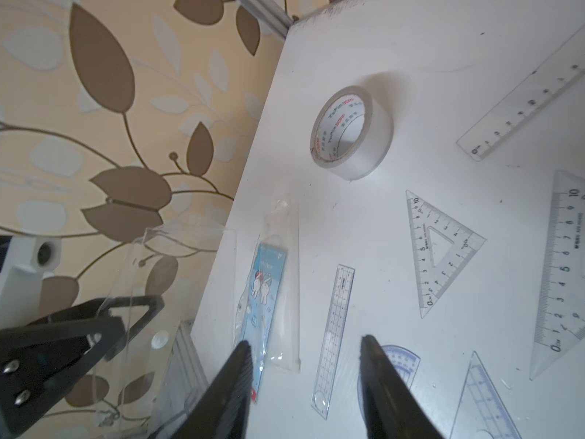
Are my fingertips within 20 cm of the tape roll located at 335,143? (yes/no)
No.
What move in the gripper's own frame would carry the fingertips to the ruler located at 566,58 in centimeters?
right by 20.3; up by 10.4; forward by 15.8
